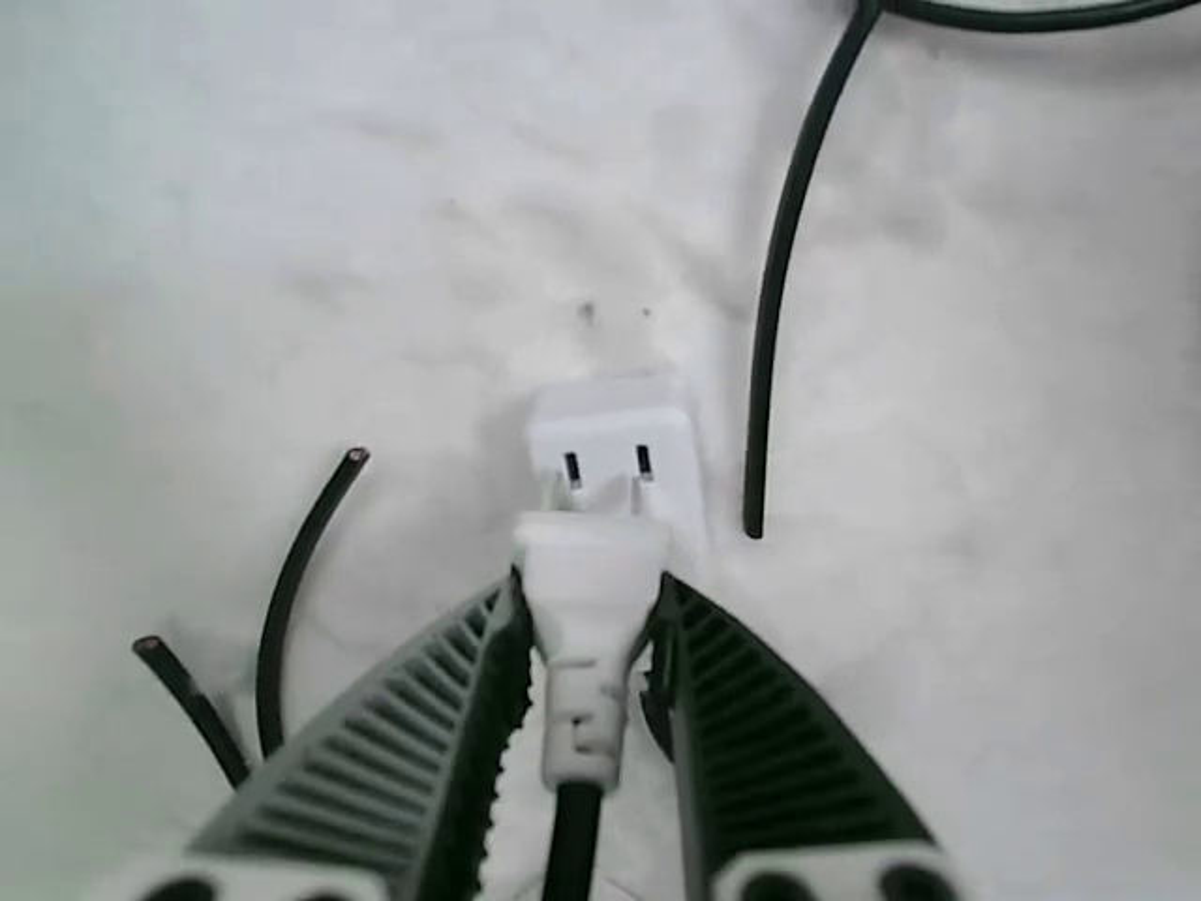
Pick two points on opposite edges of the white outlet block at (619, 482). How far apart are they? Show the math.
Real size ~ 2.7 cm
Opposite edges: (567, 490), (701, 472)
Apparent size = sqrt((701 - 567)**2 + (490 - 472)**2) = 135 px
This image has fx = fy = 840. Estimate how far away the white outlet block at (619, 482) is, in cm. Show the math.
Distance = focal length * real size / apparent size = 840 * 2.7 / 135 = 16.8 cm
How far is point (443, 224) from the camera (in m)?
0.158
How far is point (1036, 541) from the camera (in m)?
0.181
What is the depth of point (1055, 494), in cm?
17.7
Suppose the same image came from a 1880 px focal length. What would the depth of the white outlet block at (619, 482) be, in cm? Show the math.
Distance = focal length * real size / apparent size = 1880 * 2.7 / 135 = 37.6 cm
